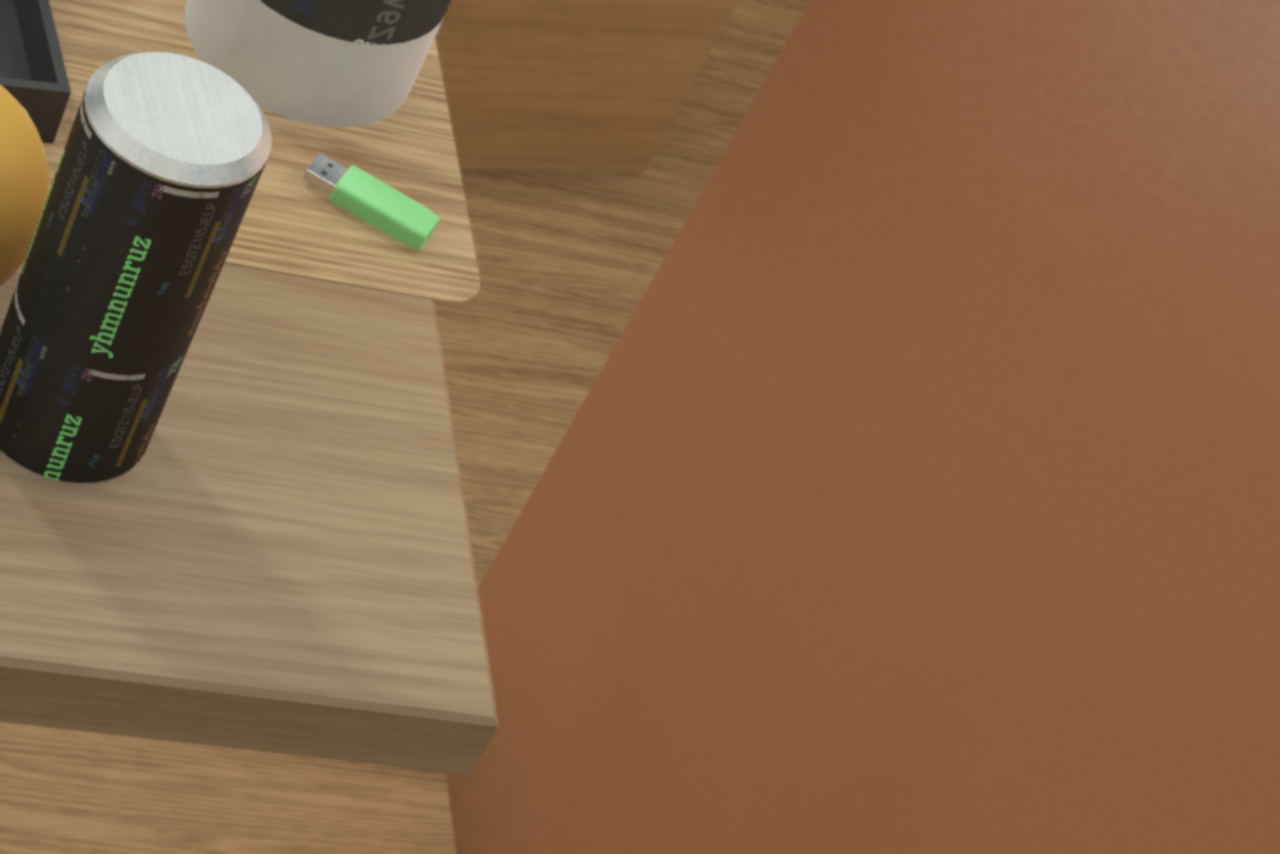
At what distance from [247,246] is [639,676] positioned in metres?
0.694

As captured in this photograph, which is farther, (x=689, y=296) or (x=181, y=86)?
(x=689, y=296)

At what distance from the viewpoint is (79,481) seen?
2.698 ft

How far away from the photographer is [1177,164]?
3.785ft

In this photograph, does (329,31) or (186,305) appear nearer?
(186,305)

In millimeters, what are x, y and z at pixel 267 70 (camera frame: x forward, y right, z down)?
(974, -132, -127)

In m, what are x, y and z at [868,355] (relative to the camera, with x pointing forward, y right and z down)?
(1.383, 0.115, -0.036)

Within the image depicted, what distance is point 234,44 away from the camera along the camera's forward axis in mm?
974

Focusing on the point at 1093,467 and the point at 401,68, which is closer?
the point at 401,68

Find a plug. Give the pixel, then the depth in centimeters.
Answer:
[373, 201], 95.9 centimeters

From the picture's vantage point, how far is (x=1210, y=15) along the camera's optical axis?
114.9cm

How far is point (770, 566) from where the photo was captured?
144.7cm

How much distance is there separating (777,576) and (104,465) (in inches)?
26.06

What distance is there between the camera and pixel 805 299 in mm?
1459

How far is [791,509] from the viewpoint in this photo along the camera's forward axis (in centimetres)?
143.5

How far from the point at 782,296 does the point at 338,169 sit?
0.550 meters

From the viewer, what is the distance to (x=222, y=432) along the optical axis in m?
0.868

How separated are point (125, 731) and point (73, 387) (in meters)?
0.102
